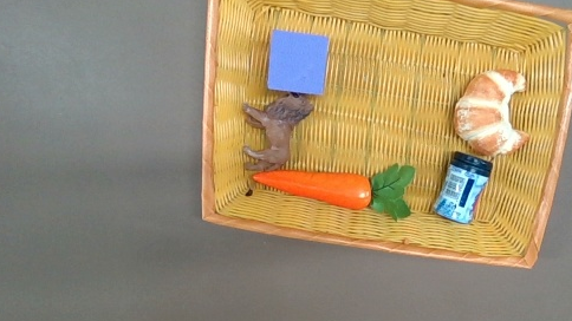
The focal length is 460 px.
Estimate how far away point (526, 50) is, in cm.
52.6
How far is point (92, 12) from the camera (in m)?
0.53
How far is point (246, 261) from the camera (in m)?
0.60
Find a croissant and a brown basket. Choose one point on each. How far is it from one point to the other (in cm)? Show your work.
Croissant: pixel (482, 119), depth ≈ 50.8 cm
Brown basket: pixel (409, 45), depth ≈ 53.3 cm
Offset across the image ≈ 12.0 cm
Depth offset = 53.3 − 50.8 = 2.5 cm
Distance = √(offset across the image² + depth offset²) = √(12.0² + 2.5²) = 12.3 cm
